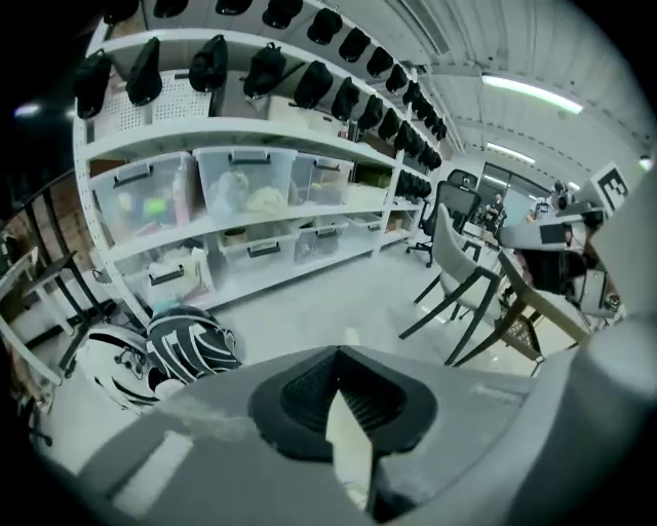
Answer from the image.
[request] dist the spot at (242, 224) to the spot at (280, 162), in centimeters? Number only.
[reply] 32.3
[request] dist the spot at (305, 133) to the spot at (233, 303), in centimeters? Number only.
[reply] 109.8
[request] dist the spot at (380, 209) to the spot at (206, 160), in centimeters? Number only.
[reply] 128.1
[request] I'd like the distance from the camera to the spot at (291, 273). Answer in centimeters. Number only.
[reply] 103.1
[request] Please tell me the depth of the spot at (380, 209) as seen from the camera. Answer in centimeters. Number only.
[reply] 131.1
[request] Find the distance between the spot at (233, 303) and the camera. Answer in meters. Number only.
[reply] 0.940
